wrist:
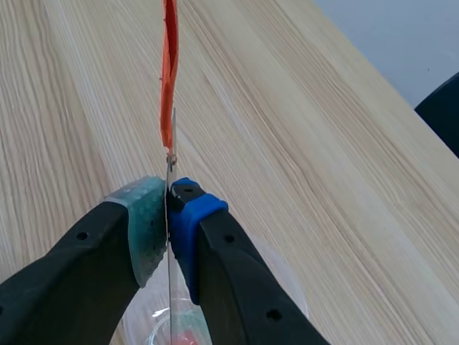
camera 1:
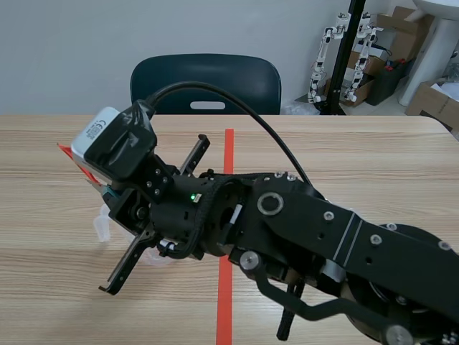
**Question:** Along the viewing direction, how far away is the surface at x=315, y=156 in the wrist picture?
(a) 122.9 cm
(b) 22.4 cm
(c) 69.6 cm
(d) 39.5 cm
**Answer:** (d)

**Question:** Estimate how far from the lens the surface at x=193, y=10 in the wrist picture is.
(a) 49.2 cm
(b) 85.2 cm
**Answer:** (a)

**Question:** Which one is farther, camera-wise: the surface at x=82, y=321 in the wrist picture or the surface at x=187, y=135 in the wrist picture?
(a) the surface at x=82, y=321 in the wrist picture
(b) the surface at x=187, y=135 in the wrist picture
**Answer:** (b)

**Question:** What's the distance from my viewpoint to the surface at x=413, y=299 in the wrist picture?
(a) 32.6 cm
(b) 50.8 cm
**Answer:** (a)

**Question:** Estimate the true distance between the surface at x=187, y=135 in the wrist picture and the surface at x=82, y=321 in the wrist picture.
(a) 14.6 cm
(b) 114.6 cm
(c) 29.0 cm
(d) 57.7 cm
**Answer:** (c)

